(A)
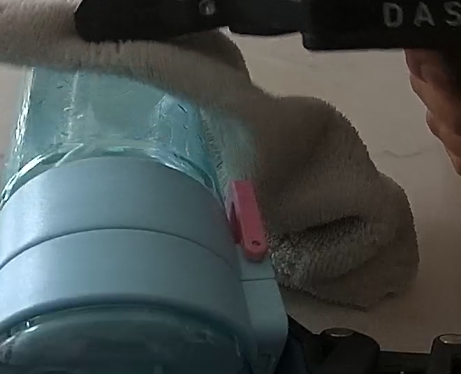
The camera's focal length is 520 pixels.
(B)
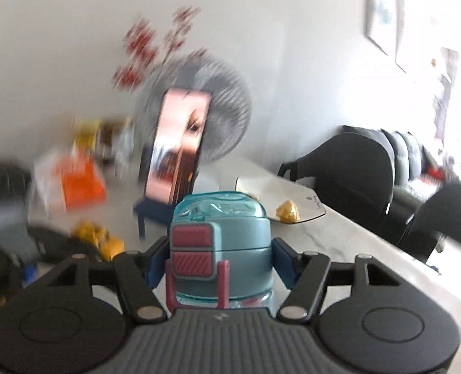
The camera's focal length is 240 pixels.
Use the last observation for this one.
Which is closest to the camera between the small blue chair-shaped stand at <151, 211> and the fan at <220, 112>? The small blue chair-shaped stand
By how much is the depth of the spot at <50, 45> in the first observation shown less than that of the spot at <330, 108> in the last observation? 105.2 centimetres
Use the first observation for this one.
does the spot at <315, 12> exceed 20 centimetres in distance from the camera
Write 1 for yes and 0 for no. 0
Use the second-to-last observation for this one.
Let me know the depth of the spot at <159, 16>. 13.7 centimetres
